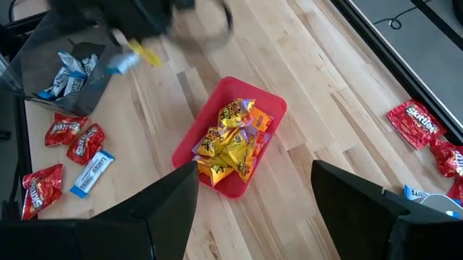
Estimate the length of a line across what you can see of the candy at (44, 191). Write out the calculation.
True size ~ 6.0 cm
Edges: (26, 191), (61, 192)
Apparent size = sqrt((61 - 26)**2 + (192 - 191)**2) = 35 px
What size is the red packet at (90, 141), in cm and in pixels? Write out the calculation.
True size ~ 7.3 cm
Edges: (73, 159), (102, 130)
Apparent size = sqrt((102 - 73)**2 + (159 - 130)**2) = 41 px
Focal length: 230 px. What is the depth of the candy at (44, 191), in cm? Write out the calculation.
Depth = focal length * true size / apparent size = 230 * 6.0 / 35 = 39.4 cm
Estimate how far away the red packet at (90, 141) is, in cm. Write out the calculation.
Depth = focal length * true size / apparent size = 230 * 7.3 / 41 = 41.0 cm
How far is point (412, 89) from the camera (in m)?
0.450
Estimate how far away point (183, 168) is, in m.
0.096
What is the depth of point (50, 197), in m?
0.404
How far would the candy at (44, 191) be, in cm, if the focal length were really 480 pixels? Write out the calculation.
Depth = focal length * true size / apparent size = 480 * 6.0 / 35 = 82.3 cm
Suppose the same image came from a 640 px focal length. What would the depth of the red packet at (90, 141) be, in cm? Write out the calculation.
Depth = focal length * true size / apparent size = 640 * 7.3 / 41 = 114.0 cm
